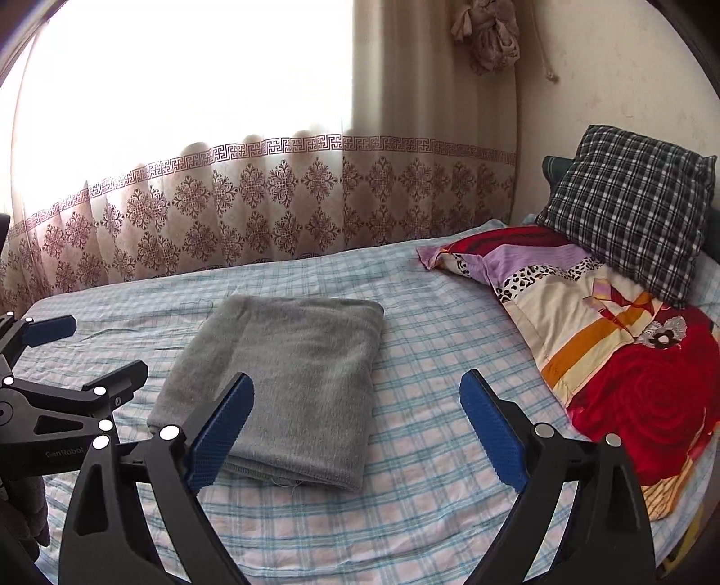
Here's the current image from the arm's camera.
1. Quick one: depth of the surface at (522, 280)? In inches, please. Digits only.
15.7
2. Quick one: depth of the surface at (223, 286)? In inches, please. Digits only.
21.9
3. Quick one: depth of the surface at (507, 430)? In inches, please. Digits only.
2.8
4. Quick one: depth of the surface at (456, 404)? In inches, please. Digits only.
12.0
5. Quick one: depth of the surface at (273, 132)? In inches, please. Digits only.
26.3
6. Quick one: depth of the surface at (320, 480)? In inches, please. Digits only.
7.7
